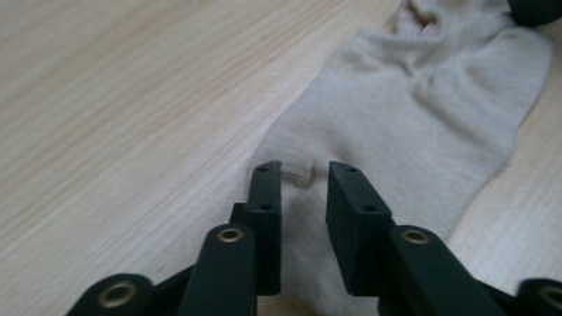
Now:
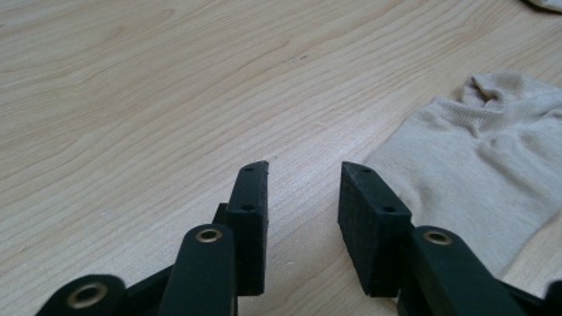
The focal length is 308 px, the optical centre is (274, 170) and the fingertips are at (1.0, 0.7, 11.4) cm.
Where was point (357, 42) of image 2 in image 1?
out of view
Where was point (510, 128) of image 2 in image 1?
[452, 59]
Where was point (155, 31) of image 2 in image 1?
out of view
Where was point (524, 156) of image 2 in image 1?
[468, 94]
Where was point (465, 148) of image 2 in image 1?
[397, 91]
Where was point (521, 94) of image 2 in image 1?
[468, 12]
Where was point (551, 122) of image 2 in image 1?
[502, 46]
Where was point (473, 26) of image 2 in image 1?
out of view
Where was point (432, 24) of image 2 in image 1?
out of view
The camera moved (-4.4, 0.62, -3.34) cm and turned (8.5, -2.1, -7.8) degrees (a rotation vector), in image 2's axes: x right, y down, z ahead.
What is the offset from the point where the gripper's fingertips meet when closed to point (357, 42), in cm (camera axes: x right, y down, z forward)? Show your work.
In image 1: out of view, so can't triangulate
Depth: about 23.1 cm
Right of the camera = (x - centre x) * depth / focal length = (357 - 274) * 23.1 / 308 = 6.2 cm
Down from the camera = (y - centre y) * depth / focal length = (42 - 170) * 23.1 / 308 = -9.6 cm
From the fingertips = (right, down, depth) - fingertips = (6.2, -9.6, 23.1) - (1.0, 0.7, 11.4) = (5.2, -10.3, 11.7) cm
Between the fingers? no
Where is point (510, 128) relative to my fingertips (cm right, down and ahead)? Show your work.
In image 1: (452, 59)
Lens distortion: small
Without the rotation = (452, 59) rotated by (-8.5, 2.1, 7.8) degrees = (471, 131)
Parallax in x = 471 - 510 = -39 px
Pixels from centre = 471 - 274 = 197 px
Depth = (focal length * move right - pixels from centre * move ahead) / parallax = (308 * (-4.4) - 197 * (-3.34)) / (-39) = (-1355.2 - (-657.98)) / (-39) = -697.22 / (-39) = 17.9 cm
Right of the camera = (x - centre x) * depth / focal length = (510 - 274) * 17.9 / 308 = 13.7 cm
Down from the camera = (y - centre y) * depth / focal length = (128 - 170) * 17.9 / 308 = -2.4 cm
From the fingertips = (right, down, depth) - fingertips = (13.7, -2.4, 17.9) - (1.0, 0.7, 11.4) = (12.7, -3.1, 6.5) cm
Between the fingers? no
